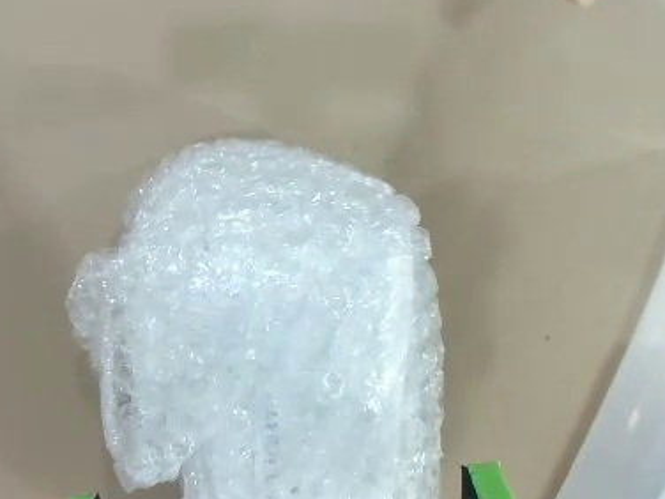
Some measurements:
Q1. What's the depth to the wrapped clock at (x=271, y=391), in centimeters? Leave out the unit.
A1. 13.5

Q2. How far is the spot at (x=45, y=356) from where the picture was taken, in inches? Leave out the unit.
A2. 7.8

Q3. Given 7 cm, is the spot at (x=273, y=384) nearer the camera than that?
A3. no

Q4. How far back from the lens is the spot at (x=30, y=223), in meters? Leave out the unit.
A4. 0.188

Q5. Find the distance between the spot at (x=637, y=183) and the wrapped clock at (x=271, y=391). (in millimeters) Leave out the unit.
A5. 185

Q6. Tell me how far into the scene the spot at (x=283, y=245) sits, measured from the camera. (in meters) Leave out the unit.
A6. 0.131

